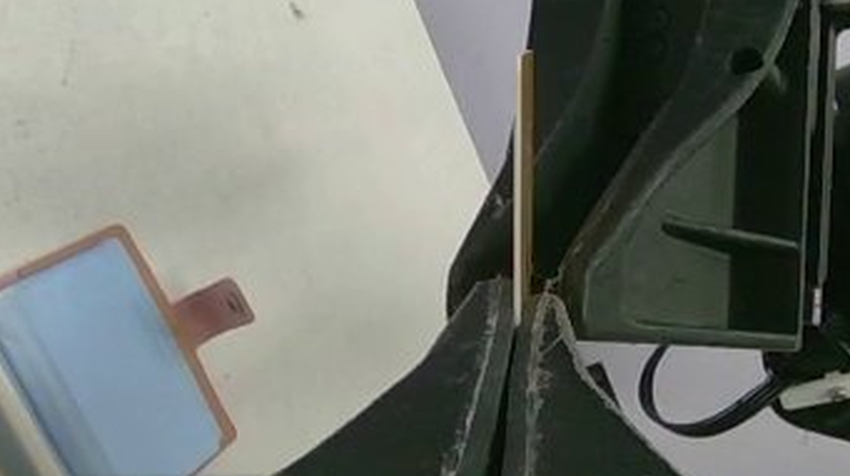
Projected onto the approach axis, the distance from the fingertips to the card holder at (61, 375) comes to 8.7 cm.
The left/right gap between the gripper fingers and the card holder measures 17.0 cm to the left.
